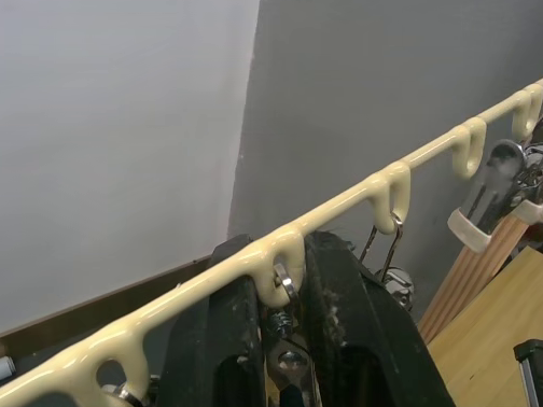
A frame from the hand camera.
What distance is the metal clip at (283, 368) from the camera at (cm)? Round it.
8 centimeters

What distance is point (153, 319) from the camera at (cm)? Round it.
7 centimeters

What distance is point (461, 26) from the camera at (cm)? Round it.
58 centimeters

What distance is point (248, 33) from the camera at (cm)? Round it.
91 centimeters

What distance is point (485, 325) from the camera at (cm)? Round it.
44 centimeters

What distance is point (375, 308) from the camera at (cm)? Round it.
7 centimeters

